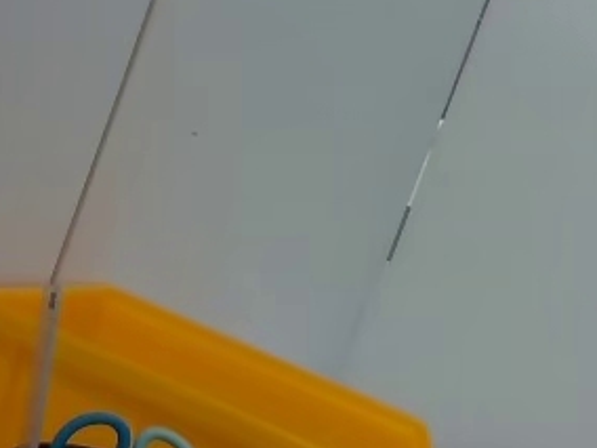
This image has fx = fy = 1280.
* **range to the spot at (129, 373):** 51 cm
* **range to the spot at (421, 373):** 97 cm
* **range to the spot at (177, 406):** 50 cm
